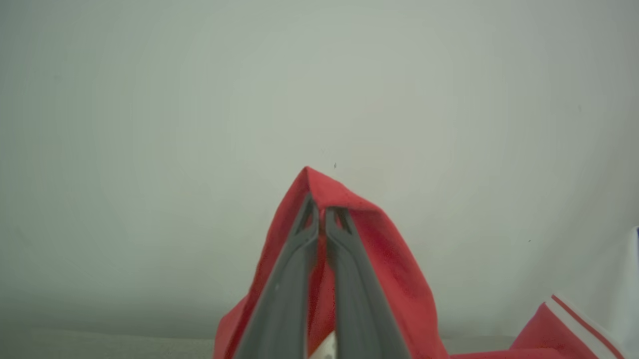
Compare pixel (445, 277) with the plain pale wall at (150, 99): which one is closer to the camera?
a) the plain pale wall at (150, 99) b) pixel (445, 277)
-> a) the plain pale wall at (150, 99)
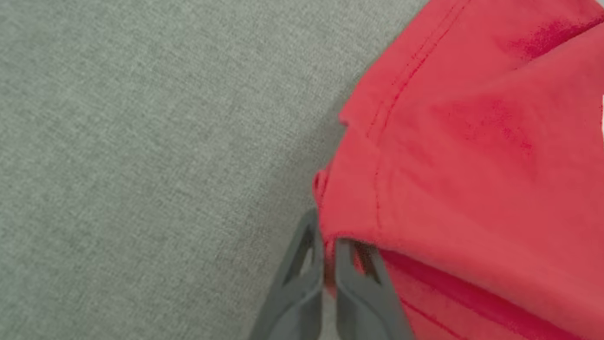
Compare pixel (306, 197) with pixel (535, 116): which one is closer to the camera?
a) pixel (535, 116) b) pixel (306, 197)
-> b) pixel (306, 197)
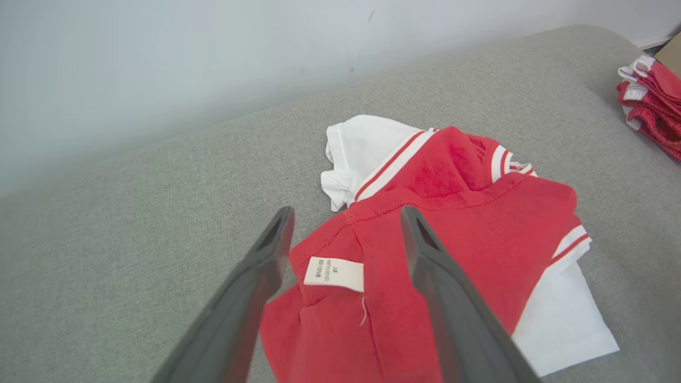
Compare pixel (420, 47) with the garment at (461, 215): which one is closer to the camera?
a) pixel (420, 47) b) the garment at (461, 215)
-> b) the garment at (461, 215)
